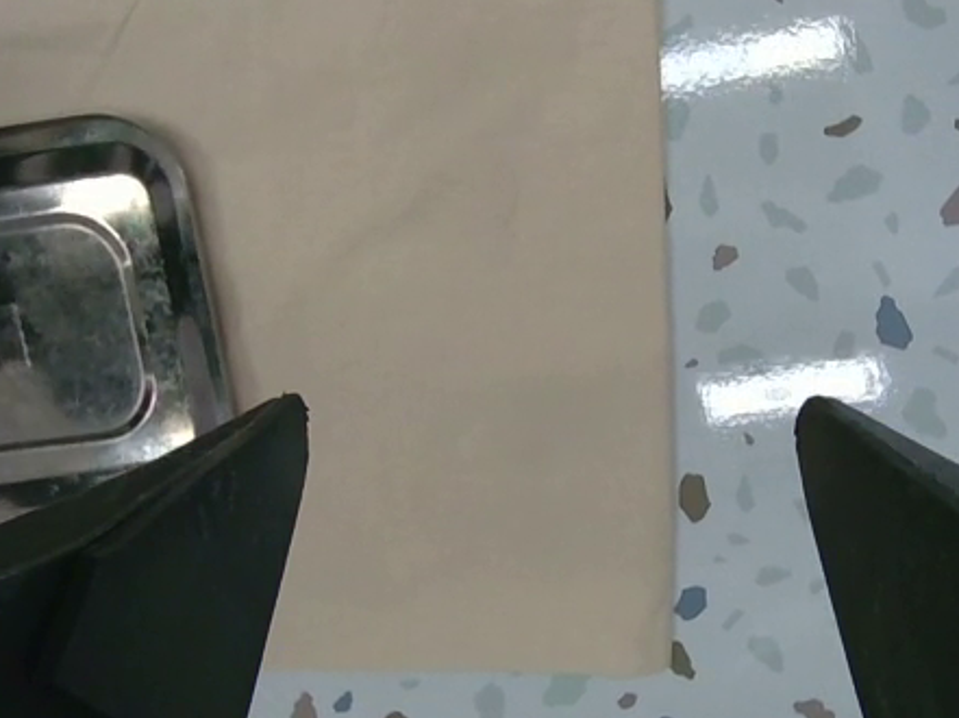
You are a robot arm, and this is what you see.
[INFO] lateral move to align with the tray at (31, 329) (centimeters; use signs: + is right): -22
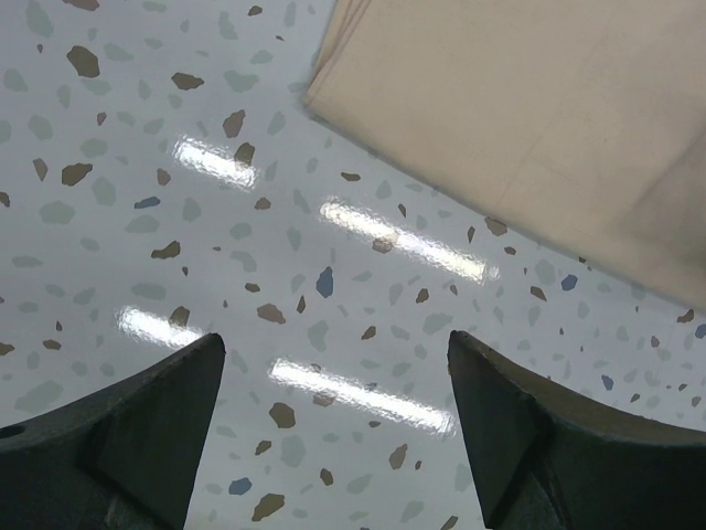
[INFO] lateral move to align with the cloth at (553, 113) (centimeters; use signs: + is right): +15
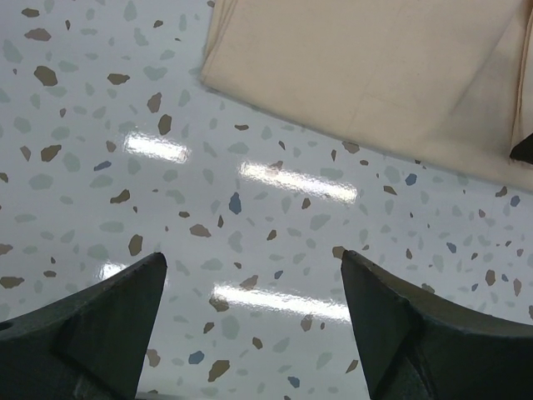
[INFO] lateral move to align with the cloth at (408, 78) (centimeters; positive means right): +15
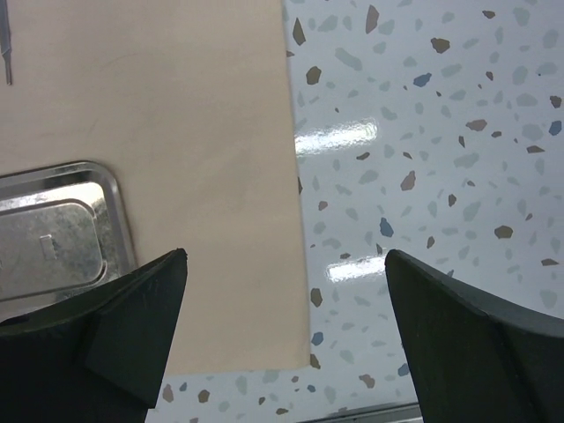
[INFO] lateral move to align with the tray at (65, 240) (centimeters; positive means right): -23
